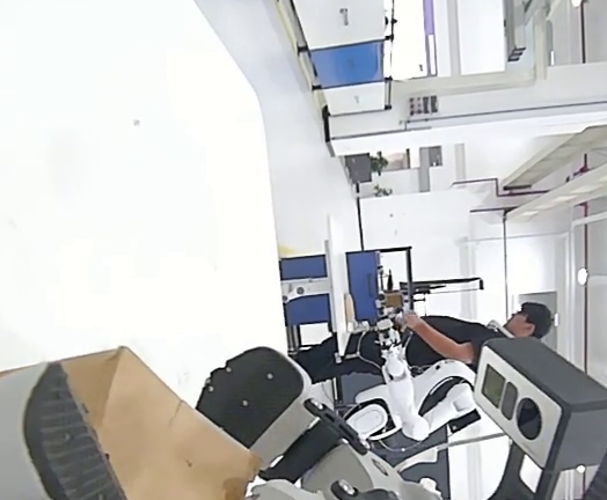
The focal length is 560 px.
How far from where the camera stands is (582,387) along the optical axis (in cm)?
21.6

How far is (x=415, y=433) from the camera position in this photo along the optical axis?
242.3 centimetres

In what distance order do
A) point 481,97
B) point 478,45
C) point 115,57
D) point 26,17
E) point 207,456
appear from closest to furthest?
point 207,456
point 26,17
point 115,57
point 481,97
point 478,45

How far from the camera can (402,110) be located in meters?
6.291

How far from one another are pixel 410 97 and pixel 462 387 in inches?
169.27

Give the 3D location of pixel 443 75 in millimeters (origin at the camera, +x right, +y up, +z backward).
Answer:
(1519, 1850, -6561)

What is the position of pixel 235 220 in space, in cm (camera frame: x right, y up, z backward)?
(-6.9, 2.9, -60.3)

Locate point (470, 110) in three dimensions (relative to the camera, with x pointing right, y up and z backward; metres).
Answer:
(1.659, 1.354, -5.895)

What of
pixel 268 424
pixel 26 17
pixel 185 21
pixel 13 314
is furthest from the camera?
pixel 185 21

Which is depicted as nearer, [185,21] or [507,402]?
[507,402]

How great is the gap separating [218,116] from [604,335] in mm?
6892

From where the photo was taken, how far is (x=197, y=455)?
17.0 cm

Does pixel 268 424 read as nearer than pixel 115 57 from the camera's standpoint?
Yes

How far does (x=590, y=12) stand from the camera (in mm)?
6261

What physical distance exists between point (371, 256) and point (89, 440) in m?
3.259

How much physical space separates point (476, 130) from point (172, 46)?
5.818 meters

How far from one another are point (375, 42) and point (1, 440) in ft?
19.755

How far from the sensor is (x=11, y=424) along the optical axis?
3.45 inches

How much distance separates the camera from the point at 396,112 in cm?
634.0

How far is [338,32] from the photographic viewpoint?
562.5cm

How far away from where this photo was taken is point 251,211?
68.0 cm

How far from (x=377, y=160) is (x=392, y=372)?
476.9cm
